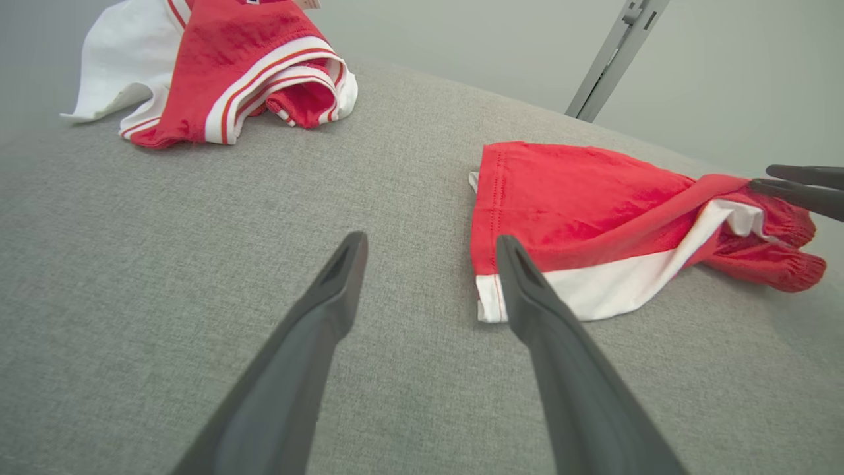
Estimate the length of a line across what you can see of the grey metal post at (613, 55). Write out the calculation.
Physical size: about 7.6 cm
Edge pixels: (601, 47), (629, 65)
Size in pixels = sqrt((629 - 601)^2 + (65 - 47)^2) = 33 px
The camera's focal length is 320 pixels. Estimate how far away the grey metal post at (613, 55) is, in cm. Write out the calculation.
Distance = focal length * physical size / size in pixels = 320 * 7.6 / 33 = 73.7 cm
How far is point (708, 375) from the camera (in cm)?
19.3
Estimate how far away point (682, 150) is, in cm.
79.6
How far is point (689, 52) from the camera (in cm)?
65.5
